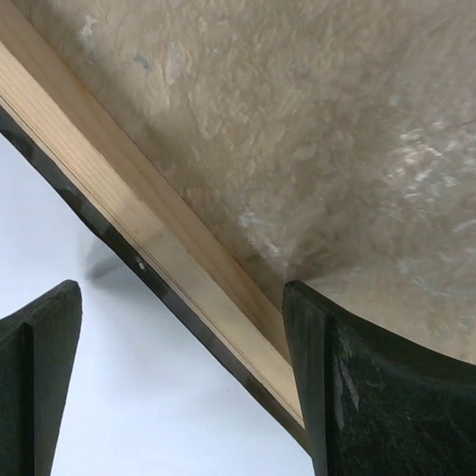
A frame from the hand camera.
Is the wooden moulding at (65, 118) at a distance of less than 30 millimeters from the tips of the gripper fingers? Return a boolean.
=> False
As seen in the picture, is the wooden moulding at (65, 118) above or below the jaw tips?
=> Above
